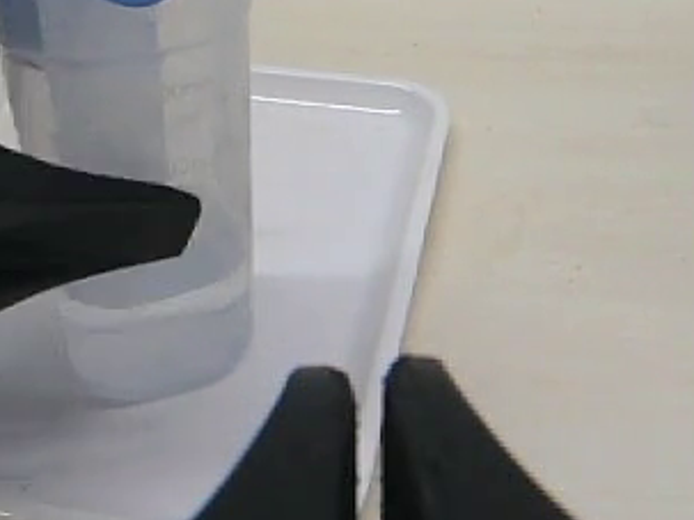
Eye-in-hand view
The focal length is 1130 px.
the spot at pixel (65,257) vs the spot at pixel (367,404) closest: the spot at pixel (65,257)
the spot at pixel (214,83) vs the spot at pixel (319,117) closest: the spot at pixel (214,83)
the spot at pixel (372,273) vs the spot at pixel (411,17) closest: the spot at pixel (372,273)
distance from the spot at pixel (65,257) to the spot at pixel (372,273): 15.2 cm
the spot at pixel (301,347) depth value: 39.6 cm
